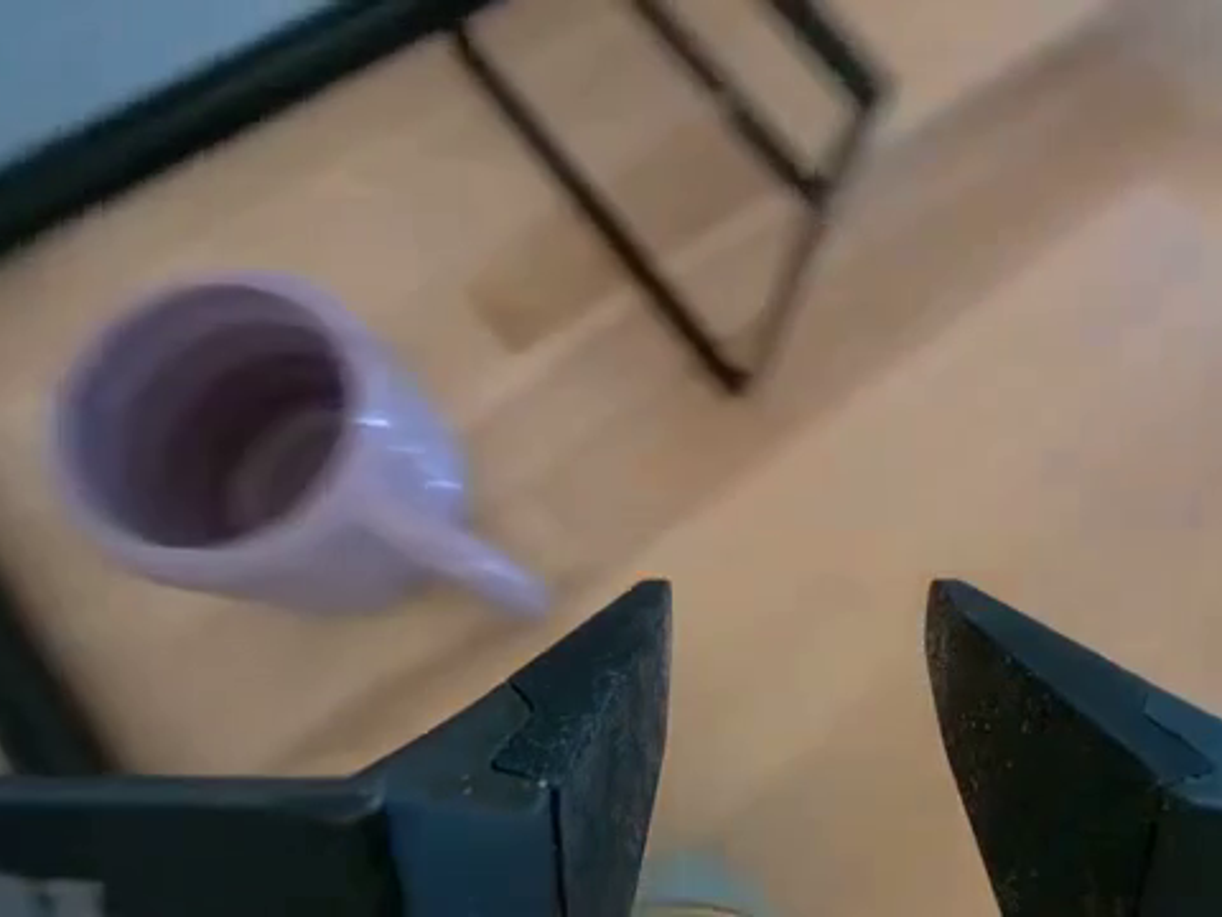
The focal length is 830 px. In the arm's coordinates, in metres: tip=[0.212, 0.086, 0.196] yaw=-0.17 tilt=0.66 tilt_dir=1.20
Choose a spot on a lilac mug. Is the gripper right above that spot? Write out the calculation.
Lilac mug: at (255, 447)
Spot straight below the gripper: (667, 678)
Offset right in the image ≈ -0.147 m
Offset up in the image ≈ 0.077 m
Image right, in the arm's axes = (cos(yaw), sin(yaw)) = (cos(-0.17), sin(-0.17)) = (0.986, -0.169)
Image up, in the arm's axes = (-sin(yaw), cos(yaw)) = (0.169, 0.986)
Move = offset right × image right + offset up × image up = -0.147 × (0.986, -0.169) + 0.077 × (0.169, 0.986) = (-0.132, 0.101) m
Target = tip + move = (0.212, 0.086) + (-0.132, 0.101) = (0.080, 0.187) m
Length of the move = √((-0.132)² + 0.101²) = 0.166 m
Lined up (within 0.02 m)? 0.166 ≥ 0.02, so no
